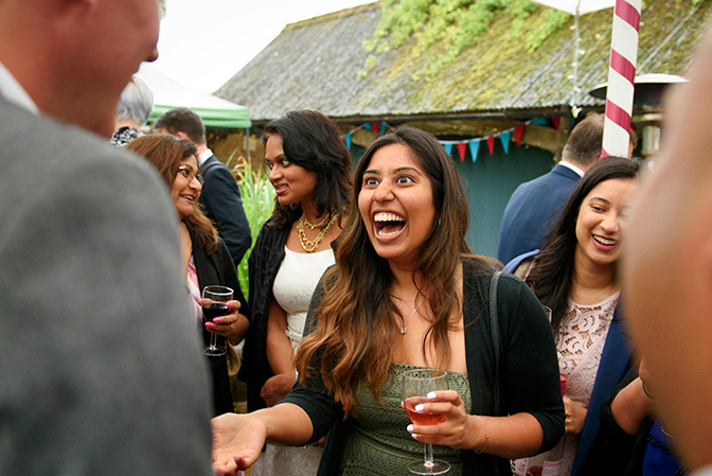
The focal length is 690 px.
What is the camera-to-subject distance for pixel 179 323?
78 cm

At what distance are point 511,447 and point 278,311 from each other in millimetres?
2044

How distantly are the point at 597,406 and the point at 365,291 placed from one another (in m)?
1.05

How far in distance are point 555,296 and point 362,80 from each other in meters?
11.6

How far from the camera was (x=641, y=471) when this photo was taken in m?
2.49

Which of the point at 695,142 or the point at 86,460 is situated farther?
the point at 86,460

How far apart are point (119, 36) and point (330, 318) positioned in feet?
5.78

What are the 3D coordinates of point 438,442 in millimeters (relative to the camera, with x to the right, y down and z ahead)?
(249, 620, 2072)

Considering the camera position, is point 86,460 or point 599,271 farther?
point 599,271

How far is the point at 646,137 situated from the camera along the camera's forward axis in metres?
6.94

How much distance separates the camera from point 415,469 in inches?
89.9

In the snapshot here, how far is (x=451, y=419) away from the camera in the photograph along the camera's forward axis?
6.77ft

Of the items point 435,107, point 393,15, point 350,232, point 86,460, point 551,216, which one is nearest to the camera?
point 86,460

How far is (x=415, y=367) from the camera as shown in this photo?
8.00 feet

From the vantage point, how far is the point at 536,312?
246 centimetres

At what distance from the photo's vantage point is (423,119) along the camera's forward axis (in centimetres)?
1107

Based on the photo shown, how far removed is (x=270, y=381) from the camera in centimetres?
378

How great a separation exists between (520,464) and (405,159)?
1.40 metres

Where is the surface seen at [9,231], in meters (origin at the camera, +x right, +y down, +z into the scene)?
(-0.36, -0.01, 0.70)

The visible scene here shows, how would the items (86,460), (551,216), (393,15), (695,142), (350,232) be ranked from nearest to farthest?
(695,142)
(86,460)
(350,232)
(551,216)
(393,15)

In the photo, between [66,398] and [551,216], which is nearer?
[66,398]

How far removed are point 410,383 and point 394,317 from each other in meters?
0.48

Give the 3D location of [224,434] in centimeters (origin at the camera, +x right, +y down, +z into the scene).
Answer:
(-40, 59, 207)
